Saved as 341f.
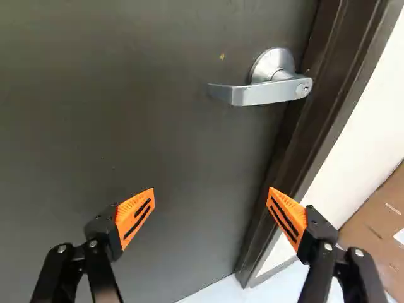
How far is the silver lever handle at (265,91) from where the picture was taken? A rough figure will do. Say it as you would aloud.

Seven inches.

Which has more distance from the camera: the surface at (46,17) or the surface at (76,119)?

The surface at (76,119).

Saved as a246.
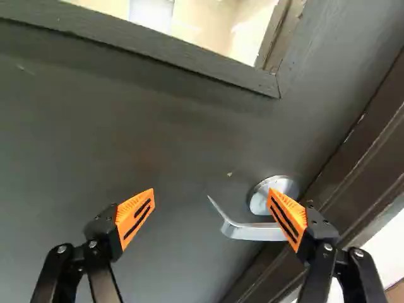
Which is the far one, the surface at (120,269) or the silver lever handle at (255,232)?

The surface at (120,269).

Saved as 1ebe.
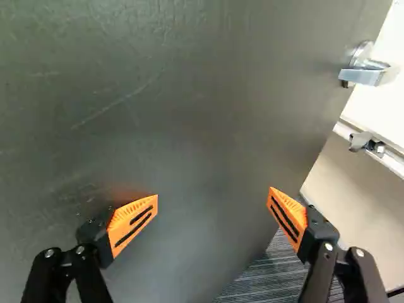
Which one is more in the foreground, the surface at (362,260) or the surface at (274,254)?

The surface at (362,260).

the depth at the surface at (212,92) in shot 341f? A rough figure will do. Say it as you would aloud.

Nine inches.

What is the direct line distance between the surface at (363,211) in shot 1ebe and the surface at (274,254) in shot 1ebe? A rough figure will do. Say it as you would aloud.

Twenty-two inches.

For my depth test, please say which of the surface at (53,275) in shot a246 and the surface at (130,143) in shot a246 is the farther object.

The surface at (130,143) in shot a246.

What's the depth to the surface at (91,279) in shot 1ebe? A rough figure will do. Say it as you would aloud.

Three inches.

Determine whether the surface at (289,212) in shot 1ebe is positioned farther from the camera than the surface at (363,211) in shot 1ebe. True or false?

False.

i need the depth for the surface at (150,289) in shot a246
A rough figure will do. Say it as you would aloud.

Fourteen inches.

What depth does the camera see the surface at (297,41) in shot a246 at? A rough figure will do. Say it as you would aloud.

Six inches.

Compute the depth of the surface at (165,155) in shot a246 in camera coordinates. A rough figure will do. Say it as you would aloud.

Eight inches.

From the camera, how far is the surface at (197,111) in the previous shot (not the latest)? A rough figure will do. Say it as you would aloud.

Seven inches.

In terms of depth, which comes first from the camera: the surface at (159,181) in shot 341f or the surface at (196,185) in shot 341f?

The surface at (159,181) in shot 341f.

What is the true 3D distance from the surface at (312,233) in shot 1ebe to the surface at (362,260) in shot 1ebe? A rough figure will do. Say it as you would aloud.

One inch.

